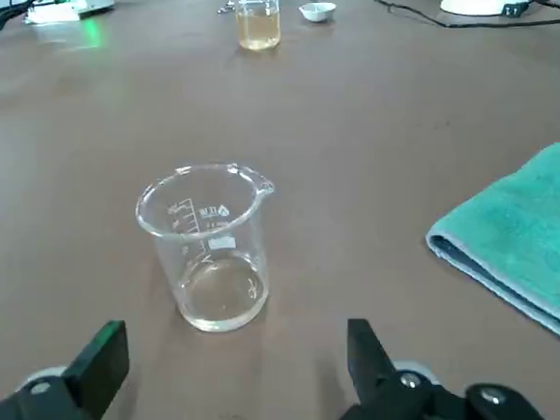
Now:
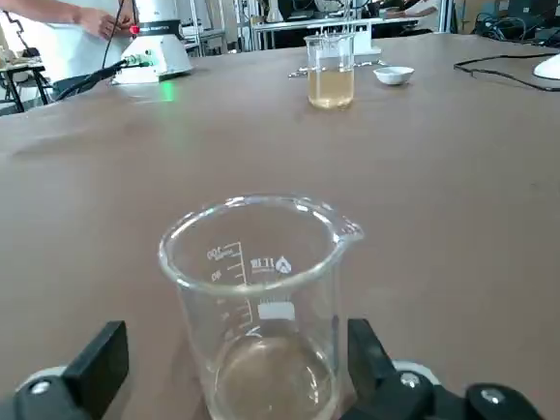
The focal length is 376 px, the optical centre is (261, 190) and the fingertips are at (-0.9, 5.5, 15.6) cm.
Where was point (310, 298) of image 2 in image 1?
[244, 232]
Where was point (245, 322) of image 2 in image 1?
[200, 253]
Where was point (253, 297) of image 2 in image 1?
[205, 238]
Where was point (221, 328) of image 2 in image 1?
[184, 259]
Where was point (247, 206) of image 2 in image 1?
[192, 173]
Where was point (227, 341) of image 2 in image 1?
[189, 267]
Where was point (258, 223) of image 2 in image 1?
[202, 183]
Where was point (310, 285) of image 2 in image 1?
[243, 224]
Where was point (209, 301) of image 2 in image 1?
[176, 245]
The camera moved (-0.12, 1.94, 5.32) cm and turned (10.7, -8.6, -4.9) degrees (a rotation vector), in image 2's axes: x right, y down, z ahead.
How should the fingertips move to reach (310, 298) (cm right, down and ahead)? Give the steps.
Match in image 1: (244, 232)
Lens distortion: small, but the parallax is too slight for a reliable depth
Depth by eye ≈ 16.3 cm
Right of the camera = (x - centre x) × depth / focal length = (310 - 261) × 16.3 / 376 = 2.1 cm
Down from the camera = (y - centre y) × depth / focal length = (298 - 190) × 16.3 / 376 = 4.7 cm
From the fingertips = (right, down, depth) - fingertips = (2.1, 4.7, 16.3) - (-0.9, 5.5, 15.6) = (3.0, -0.8, 0.7) cm
Between the fingers? maybe
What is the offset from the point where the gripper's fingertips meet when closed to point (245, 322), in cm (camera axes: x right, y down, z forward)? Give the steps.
Match in image 1: (200, 253)
Lens distortion: small
Corrected for the turn = (200, 253) rotated by (-10.7, 8.6, 4.9) degrees = (247, 324)
Parallax in x = 247 - 245 = 2 px, too small to triangulate
Depth by eye ≈ 15.7 cm
Right of the camera = (x - centre x) × depth / focal length = (245 - 261) × 15.7 / 376 = -0.7 cm
Down from the camera = (y - centre y) × depth / focal length = (322 - 190) × 15.7 / 376 = 5.5 cm
From the fingertips = (right, down, depth) - fingertips = (-0.7, 5.5, 15.7) - (-0.9, 5.5, 15.6) = (0.2, 0.0, 0.1) cm
Between the fingers? yes
